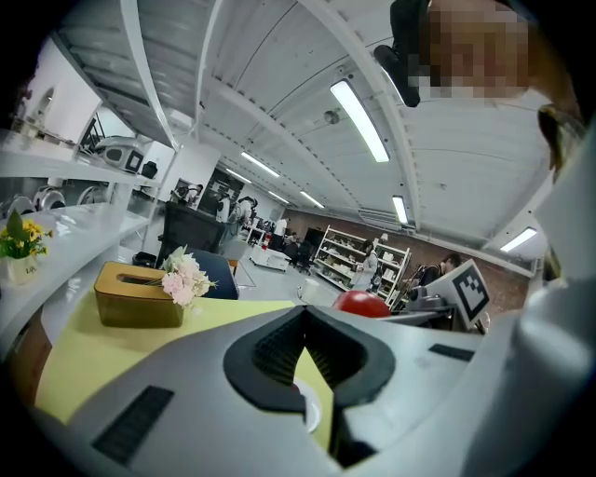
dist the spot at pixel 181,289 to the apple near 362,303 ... 0.32 m
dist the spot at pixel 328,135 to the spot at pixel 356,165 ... 0.87 m
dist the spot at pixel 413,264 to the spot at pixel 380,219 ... 1.65 m
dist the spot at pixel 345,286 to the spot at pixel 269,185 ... 4.44 m
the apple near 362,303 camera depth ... 0.14 m
